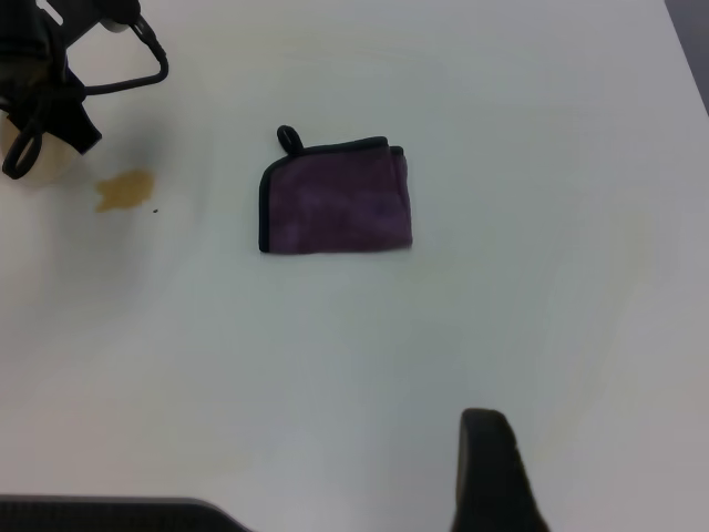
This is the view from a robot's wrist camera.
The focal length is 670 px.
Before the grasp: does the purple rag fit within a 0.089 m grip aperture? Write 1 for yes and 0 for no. 0
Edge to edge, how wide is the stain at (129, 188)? 0.046 m
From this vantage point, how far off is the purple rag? 0.575 m
